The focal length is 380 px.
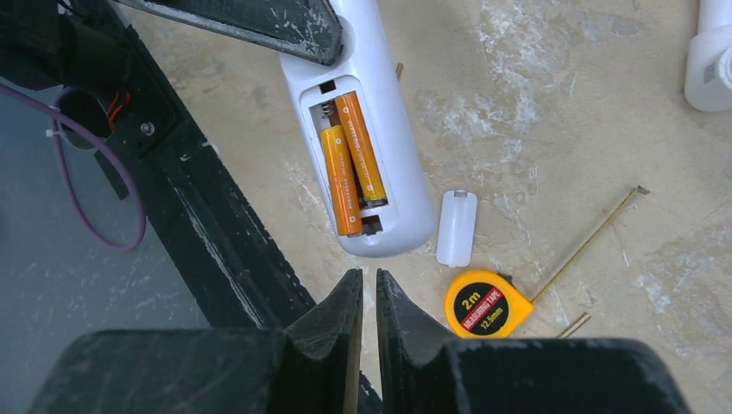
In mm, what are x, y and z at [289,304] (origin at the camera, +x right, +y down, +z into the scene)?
(-78, 86, 352)

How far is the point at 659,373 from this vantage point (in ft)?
0.104

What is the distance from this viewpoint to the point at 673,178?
0.264m

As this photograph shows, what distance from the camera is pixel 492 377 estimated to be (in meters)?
0.031

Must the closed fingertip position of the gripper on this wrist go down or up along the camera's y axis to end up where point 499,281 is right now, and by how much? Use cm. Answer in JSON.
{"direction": "down", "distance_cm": 2.6}

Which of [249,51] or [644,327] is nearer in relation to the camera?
[644,327]

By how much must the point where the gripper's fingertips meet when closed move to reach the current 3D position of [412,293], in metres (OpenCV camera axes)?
(0.035, 0.043, 0.169)

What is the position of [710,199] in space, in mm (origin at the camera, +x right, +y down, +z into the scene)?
(235, -9, 258)

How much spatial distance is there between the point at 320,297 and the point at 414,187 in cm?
22.1

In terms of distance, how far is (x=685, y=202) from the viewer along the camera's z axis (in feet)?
0.859

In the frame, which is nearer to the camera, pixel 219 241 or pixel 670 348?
pixel 670 348

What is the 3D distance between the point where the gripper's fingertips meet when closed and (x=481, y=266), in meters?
0.178

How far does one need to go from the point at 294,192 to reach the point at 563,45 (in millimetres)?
252

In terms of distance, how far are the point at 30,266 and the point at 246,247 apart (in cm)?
30.1

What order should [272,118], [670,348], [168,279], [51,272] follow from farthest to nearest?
[51,272], [168,279], [272,118], [670,348]

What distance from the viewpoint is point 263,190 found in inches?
14.01

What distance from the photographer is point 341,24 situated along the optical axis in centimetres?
13.3

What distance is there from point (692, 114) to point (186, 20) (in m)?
0.319

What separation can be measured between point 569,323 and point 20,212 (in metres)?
0.609

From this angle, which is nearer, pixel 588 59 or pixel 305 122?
pixel 305 122

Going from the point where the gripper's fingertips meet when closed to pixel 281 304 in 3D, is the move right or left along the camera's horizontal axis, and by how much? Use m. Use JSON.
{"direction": "left", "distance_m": 0.084}

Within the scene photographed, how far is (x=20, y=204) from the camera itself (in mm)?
451

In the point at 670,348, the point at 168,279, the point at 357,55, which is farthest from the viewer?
the point at 168,279

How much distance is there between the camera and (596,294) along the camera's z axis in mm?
278

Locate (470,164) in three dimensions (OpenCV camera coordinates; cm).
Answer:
(7.8, -3.9, 30.3)

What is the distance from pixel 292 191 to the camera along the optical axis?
0.347 meters

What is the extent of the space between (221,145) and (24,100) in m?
0.157
